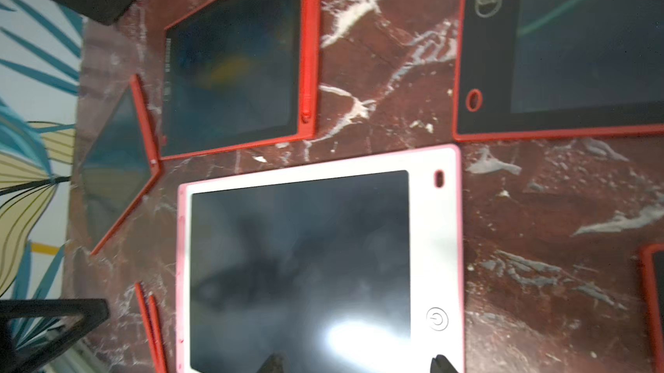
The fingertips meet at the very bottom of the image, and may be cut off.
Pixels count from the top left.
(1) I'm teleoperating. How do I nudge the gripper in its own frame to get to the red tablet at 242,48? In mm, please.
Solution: left by 105 millimetres, then up by 109 millimetres, then forward by 216 millimetres
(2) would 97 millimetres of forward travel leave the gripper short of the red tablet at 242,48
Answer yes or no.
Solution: yes
